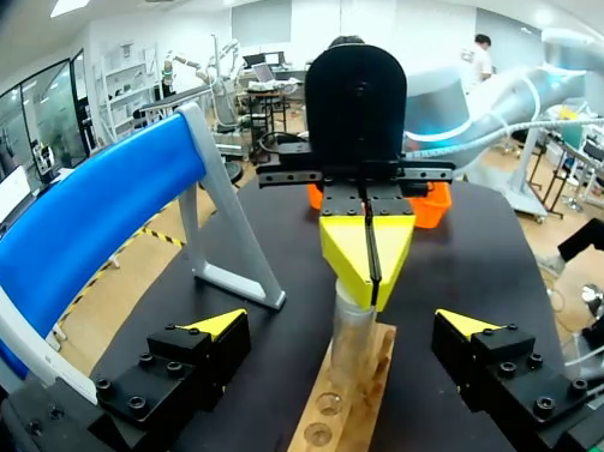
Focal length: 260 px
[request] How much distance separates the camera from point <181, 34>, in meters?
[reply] 3.61 meters
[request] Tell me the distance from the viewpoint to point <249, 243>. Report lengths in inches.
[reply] 12 inches
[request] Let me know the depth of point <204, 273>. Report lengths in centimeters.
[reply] 39 centimeters
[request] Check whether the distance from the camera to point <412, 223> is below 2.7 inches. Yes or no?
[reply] no
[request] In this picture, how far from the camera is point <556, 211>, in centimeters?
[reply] 163 centimeters
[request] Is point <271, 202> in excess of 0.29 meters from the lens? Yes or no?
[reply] yes
